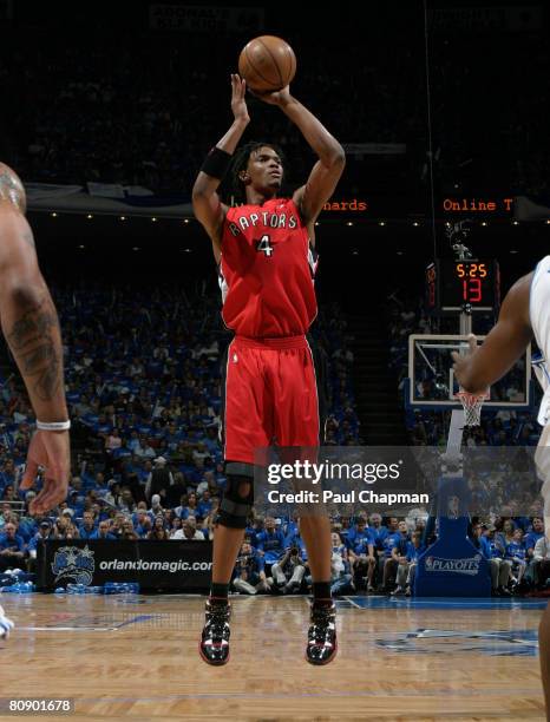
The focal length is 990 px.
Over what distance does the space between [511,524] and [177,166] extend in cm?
1332

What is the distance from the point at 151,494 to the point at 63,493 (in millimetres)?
16868

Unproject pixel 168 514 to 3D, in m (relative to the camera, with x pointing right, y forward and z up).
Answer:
(-1.88, 17.44, -2.71)

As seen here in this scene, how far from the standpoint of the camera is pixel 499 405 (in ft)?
48.3

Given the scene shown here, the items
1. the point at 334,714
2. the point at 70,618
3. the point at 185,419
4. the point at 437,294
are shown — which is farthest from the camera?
the point at 185,419

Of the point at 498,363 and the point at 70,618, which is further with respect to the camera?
the point at 70,618

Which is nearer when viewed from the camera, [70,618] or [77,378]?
[70,618]

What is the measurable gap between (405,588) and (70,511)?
5865 millimetres

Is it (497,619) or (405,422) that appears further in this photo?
(405,422)

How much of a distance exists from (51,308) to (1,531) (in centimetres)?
1473

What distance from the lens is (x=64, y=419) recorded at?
8.82 ft

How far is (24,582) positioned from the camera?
16.2 meters

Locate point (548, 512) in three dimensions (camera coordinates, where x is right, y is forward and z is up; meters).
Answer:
(0.82, 2.96, -0.45)

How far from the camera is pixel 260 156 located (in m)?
5.91

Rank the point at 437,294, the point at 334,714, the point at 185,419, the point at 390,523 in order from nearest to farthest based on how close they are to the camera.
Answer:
1. the point at 334,714
2. the point at 437,294
3. the point at 390,523
4. the point at 185,419

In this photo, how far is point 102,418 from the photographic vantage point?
75.0ft

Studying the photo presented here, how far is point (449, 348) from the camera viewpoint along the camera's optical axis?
16234 millimetres

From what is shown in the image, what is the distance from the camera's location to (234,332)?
5.82 meters

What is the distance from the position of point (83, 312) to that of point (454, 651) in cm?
2031

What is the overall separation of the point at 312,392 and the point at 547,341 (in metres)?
2.80

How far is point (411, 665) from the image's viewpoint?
6.48m

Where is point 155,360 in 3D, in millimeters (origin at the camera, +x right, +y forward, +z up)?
(-3022, 24969, 15)

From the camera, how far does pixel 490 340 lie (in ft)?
10.5
